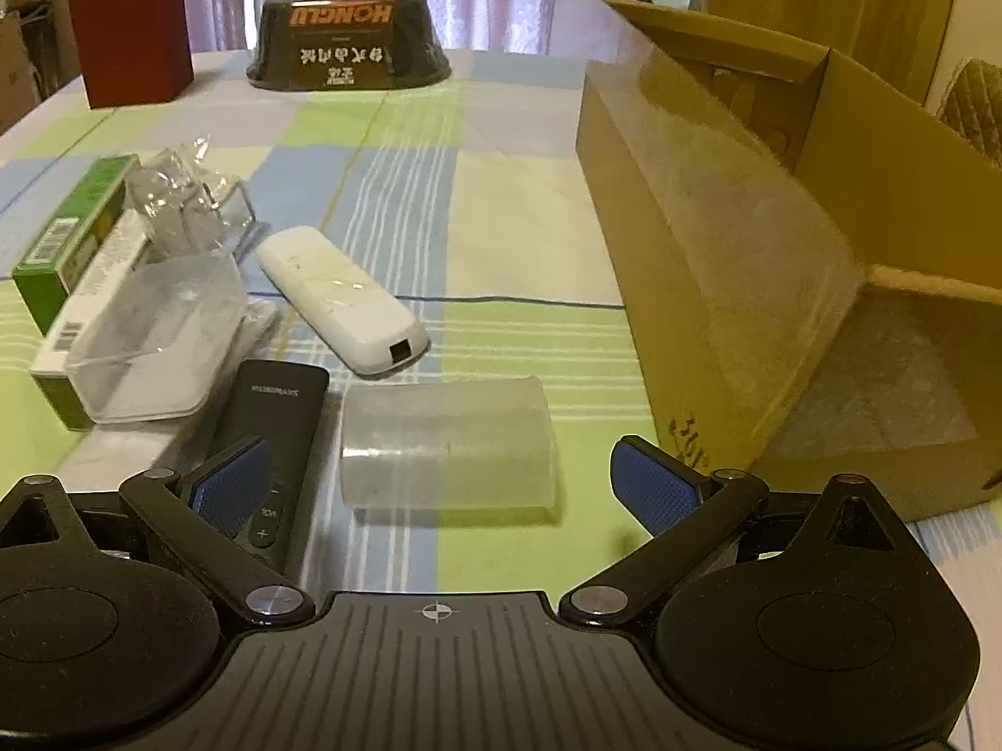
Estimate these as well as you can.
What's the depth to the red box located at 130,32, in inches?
17.1 in

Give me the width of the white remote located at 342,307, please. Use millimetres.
38 mm

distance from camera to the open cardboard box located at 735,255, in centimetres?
15.4 cm

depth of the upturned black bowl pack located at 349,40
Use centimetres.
47.9 cm

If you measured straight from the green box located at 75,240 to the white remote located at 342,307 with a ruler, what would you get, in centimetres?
13.8 cm

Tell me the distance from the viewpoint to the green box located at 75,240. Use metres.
0.227 m

